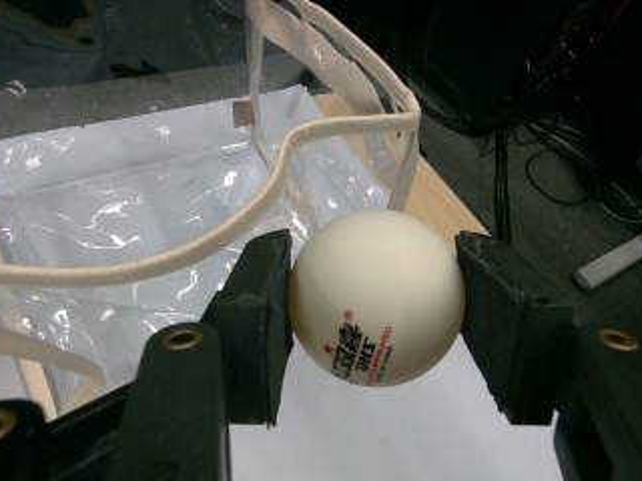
camera range to pixel (470, 137): 1582 mm.
the cream ping-pong ball near (376, 297)–pixel (269, 139) distance: 412 mm.
viewer distance to pixel (269, 139): 460 mm.
pixel (59, 97) depth from viewpoint: 366 mm.
far object pixel (293, 215) vs the cream ping-pong ball near (376, 297): Pixel (293, 215).
